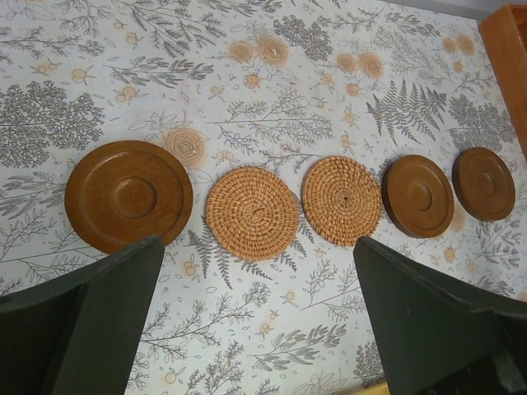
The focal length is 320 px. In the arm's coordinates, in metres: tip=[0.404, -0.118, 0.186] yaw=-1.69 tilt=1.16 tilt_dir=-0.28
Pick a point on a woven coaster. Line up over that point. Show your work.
Woven coaster: pixel (251, 216)
Going straight down, the gripper lands at: (197, 264)
Offset right in the image ≈ 0.051 m
Offset up in the image ≈ 0.049 m
Image right, in the arm's axes = (cos(yaw), sin(yaw)) = (cos(-1.69), sin(-1.69)) = (-0.119, -0.993)
Image up, in the arm's axes = (-sin(yaw), cos(yaw)) = (0.993, -0.119)
Move = offset right * image right + offset up * image up = 0.051 * (-0.119, -0.993) + 0.049 * (0.993, -0.119) = (0.043, -0.056) m
New position = tip + move = (0.404, -0.118) + (0.043, -0.056) = (0.447, -0.174) m
Length of the move = sqrt(0.043^2 + (-0.056)^2) = 0.071 m
Lined up before the move (within 0.02 m)? 0.071 >= 0.02, so no
